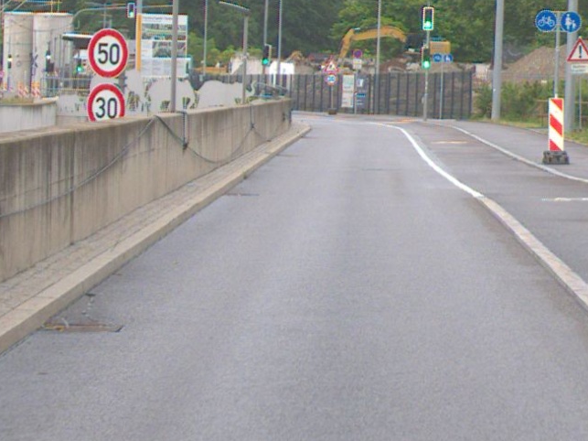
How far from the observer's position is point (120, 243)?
1059 inches

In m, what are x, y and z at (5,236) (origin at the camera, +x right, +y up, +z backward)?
(-1.84, -0.10, -20.04)

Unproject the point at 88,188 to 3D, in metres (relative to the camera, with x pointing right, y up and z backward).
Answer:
(-1.67, 0.26, -25.53)

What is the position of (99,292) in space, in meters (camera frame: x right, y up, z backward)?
(-1.35, -0.49, -21.77)

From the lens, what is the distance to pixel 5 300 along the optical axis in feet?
65.0

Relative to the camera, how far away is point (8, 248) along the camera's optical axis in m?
20.4

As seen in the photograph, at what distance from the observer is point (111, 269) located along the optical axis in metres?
23.3

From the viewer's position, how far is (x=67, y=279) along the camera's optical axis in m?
21.8

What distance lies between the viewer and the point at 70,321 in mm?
19681

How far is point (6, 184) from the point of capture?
20109mm

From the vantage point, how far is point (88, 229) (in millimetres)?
25640

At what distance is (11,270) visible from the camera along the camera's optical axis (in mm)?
20482
